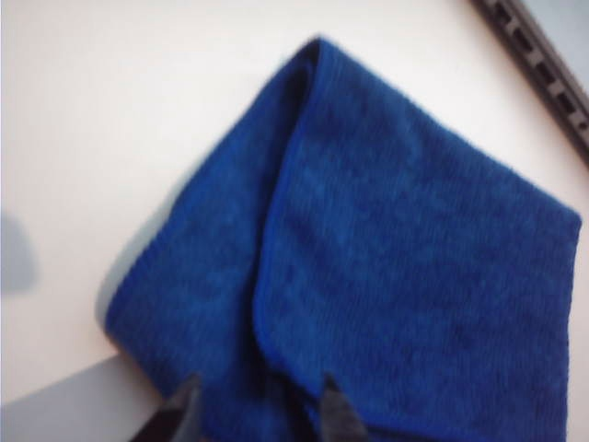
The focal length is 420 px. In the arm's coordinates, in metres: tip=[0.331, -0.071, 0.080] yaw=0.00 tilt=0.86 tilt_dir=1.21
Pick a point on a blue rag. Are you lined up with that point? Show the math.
Blue rag: pixel (344, 241)
Spot straight below the gripper: (227, 378)
Error right in the image ≈ 0.041 m
Error up in the image ≈ 0.047 m
Image right, in the arm's axes = (cos(yaw), sin(yaw)) = (cos(0.00), sin(0.00)) = (1.000, 0.000)
Image up, in the arm's axes = (-sin(yaw), cos(yaw)) = (0.000, 1.000)
Move = error right * image right + error up * image up = 0.041 * (1.000, 0.000) + 0.047 * (0.000, 1.000) = (0.041, 0.047) m
Target = tip + move = (0.331, -0.071) + (0.041, 0.047) = (0.372, -0.024) m
Distance to move = sqrt(0.041^2 + 0.047^2) = 0.062 m
Lined up (within 0.02 m)? 0.062 >= 0.02, so no
